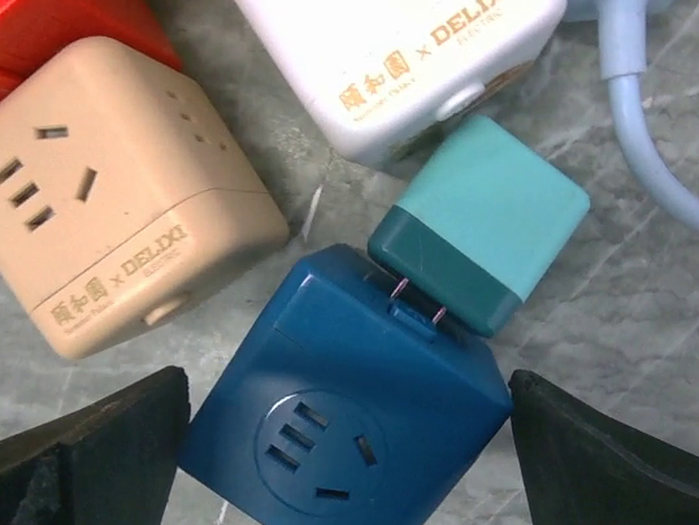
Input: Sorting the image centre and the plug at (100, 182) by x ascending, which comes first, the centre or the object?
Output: The object.
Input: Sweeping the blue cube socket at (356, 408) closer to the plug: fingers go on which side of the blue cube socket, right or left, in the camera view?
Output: Right.
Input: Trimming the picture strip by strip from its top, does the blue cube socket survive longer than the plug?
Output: Yes.
